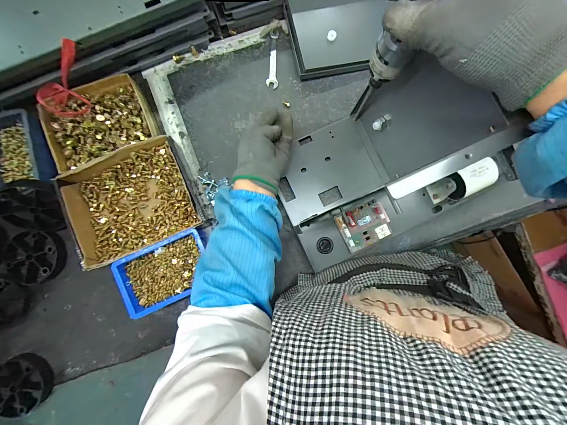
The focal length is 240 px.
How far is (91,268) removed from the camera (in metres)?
0.374

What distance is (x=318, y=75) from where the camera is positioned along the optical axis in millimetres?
468

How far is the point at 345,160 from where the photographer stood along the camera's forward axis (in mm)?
454

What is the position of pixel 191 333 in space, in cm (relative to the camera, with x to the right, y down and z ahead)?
(-9.6, 12.7, 25.2)

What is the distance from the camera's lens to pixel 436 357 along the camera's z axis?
14.6cm

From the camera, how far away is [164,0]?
392 millimetres

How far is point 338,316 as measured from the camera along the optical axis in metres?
0.182

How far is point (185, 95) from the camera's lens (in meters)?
0.477

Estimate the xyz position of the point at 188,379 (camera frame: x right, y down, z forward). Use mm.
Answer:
(-79, 138, 199)

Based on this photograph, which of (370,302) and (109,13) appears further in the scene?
(109,13)

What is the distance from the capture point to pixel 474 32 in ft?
0.533

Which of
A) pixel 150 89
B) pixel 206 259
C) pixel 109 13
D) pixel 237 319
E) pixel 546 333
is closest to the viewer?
pixel 237 319

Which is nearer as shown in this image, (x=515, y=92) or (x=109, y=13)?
(x=515, y=92)

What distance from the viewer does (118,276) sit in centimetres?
37.6

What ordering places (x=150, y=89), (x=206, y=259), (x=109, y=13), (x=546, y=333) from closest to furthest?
(x=206, y=259) → (x=109, y=13) → (x=150, y=89) → (x=546, y=333)

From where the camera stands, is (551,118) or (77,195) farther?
(77,195)

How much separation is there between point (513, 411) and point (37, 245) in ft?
2.068

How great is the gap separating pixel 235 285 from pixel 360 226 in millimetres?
243

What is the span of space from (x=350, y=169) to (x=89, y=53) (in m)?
0.498

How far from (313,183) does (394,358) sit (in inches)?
13.13

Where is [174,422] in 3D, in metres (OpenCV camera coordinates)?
(-0.076, 0.147, 0.169)

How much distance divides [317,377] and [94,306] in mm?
445

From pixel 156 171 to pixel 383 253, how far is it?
441 millimetres
